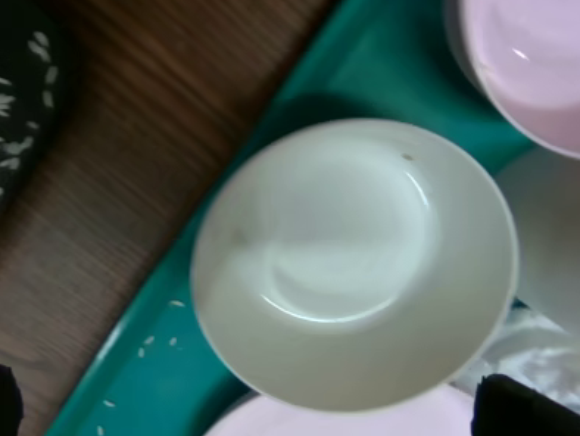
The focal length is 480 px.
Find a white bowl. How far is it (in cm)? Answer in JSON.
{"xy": [356, 259], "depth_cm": 22.1}
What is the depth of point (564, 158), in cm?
18.7
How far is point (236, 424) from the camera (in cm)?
24.4
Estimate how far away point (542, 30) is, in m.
0.19
